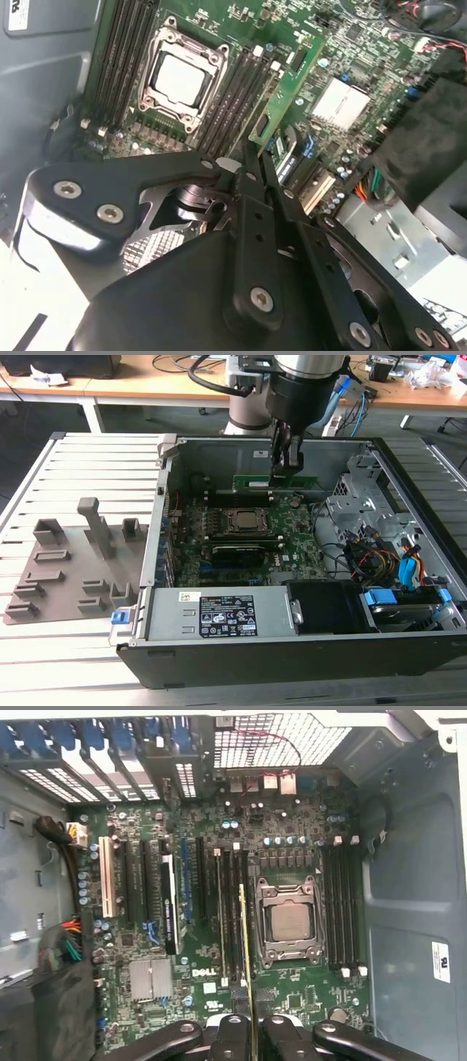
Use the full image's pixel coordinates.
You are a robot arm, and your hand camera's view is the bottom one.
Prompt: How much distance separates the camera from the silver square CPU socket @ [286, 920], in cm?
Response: roughly 32.5 cm

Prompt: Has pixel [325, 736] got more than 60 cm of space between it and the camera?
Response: nope

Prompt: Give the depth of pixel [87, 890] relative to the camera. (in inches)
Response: roughly 12.3 in

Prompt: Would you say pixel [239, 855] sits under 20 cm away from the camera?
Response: nope

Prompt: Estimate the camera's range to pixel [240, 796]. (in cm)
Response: roughly 32.3 cm

